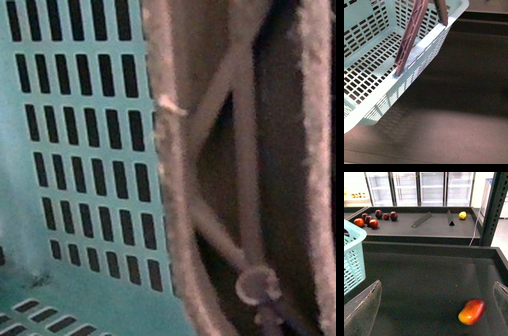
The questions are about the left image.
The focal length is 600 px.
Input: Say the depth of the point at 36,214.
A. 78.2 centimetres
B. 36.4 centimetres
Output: B. 36.4 centimetres
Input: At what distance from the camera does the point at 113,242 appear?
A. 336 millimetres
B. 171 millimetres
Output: A. 336 millimetres
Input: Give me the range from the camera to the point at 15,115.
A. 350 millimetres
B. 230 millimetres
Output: A. 350 millimetres
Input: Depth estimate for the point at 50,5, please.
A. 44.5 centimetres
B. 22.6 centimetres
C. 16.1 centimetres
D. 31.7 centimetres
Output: D. 31.7 centimetres
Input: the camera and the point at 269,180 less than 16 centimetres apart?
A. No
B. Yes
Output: B. Yes
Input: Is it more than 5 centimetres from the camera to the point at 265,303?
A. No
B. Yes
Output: B. Yes
